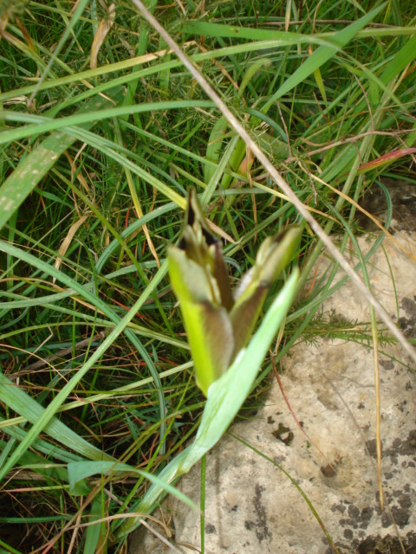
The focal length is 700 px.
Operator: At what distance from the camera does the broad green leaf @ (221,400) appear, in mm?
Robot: 178
